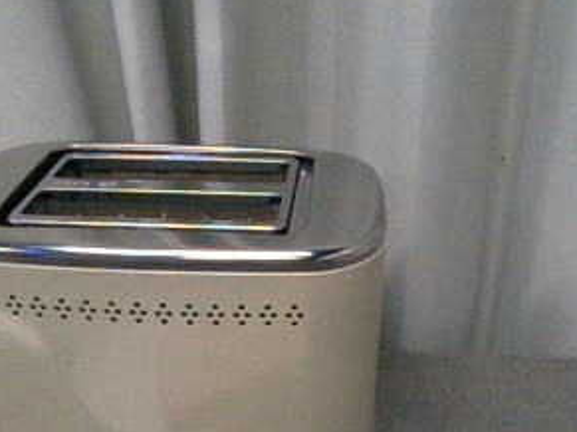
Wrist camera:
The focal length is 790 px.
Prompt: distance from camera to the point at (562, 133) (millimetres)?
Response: Roughly 587 millimetres

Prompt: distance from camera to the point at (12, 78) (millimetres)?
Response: Roughly 557 millimetres

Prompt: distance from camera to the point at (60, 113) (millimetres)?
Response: Roughly 577 millimetres

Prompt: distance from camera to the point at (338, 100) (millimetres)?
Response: Roughly 611 millimetres

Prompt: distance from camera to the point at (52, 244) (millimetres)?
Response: Roughly 394 millimetres

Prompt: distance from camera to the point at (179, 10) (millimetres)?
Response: Roughly 581 millimetres

